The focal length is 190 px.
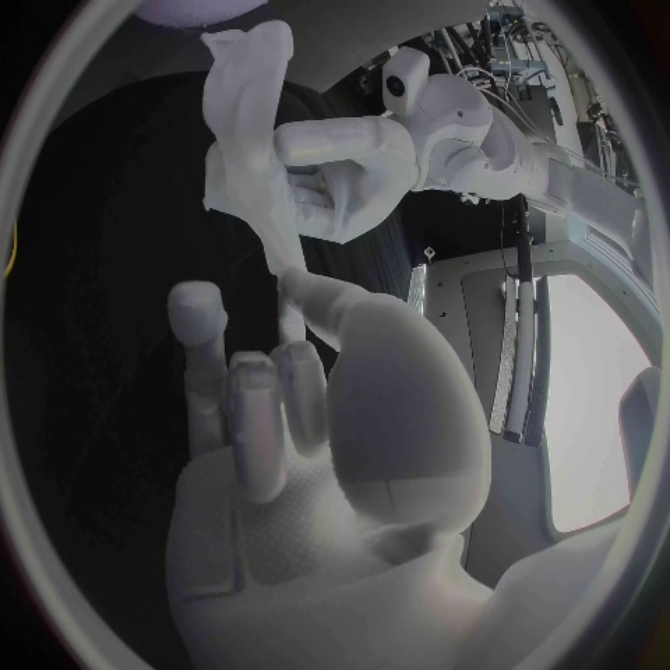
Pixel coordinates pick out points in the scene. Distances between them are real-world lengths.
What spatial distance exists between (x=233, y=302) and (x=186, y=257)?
0.626 feet

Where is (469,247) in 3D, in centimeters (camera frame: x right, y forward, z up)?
(195.4, 209.5, 96.9)

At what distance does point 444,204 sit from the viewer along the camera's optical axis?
6.459 feet

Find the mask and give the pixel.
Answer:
(246, 129)

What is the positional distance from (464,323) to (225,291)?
6.633 ft

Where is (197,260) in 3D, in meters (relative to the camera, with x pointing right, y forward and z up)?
(-0.391, 0.460, 0.175)

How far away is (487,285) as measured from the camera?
5.489ft

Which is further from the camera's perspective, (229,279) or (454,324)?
(454,324)

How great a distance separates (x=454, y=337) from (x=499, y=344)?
446mm

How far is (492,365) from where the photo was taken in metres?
1.229

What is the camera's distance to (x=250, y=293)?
619 mm

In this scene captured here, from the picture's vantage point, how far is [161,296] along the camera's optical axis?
0.375m

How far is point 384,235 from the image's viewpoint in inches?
70.67

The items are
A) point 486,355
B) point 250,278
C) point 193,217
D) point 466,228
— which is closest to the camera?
point 193,217

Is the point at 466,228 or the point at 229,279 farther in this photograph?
the point at 466,228

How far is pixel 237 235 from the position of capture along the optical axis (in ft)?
1.859

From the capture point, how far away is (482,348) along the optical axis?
1364 millimetres

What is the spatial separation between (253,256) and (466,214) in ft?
8.645
